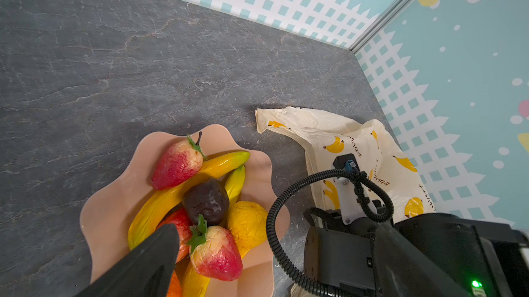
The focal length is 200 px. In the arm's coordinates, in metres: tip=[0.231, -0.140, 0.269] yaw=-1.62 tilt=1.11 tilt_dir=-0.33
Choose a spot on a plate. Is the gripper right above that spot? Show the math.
Plate: at (109, 218)
Going straight down, the gripper lands at: (197, 251)
Error right in the picture ≈ -0.098 m
Error up in the picture ≈ 0.031 m
Picture right, in the arm's axes = (cos(yaw), sin(yaw)) = (cos(-1.62), sin(-1.62)) = (-0.049, -0.999)
Picture up, in the arm's axes = (-sin(yaw), cos(yaw)) = (0.999, -0.049)
Move = error right × picture right + error up × picture up = -0.098 × (-0.049, -0.999) + 0.031 × (0.999, -0.049) = (0.036, 0.096) m
Target = tip + move = (0.231, -0.140) + (0.036, 0.096) = (0.267, -0.044) m
Length of the move = √(0.036² + 0.096²) = 0.103 m
Lined up (within 0.02 m)? 0.103 ≥ 0.02, so no
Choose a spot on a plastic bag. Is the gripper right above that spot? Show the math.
Plastic bag: at (324, 132)
Going straight down, the gripper lands at: (197, 251)
Error right in the picture ≈ 0.239 m
Error up in the picture ≈ 0.217 m
Picture right, in the arm's axes = (cos(yaw), sin(yaw)) = (cos(-1.62), sin(-1.62)) = (-0.049, -0.999)
Picture up, in the arm's axes = (-sin(yaw), cos(yaw)) = (0.999, -0.049)
Move = error right × picture right + error up × picture up = 0.239 × (-0.049, -0.999) + 0.217 × (0.999, -0.049) = (0.205, -0.249) m
Target = tip + move = (0.231, -0.140) + (0.205, -0.249) = (0.436, -0.389) m
Length of the move = √(0.205² + (-0.249)²) = 0.323 m
Lined up (within 0.02 m)? 0.323 ≥ 0.02, so no
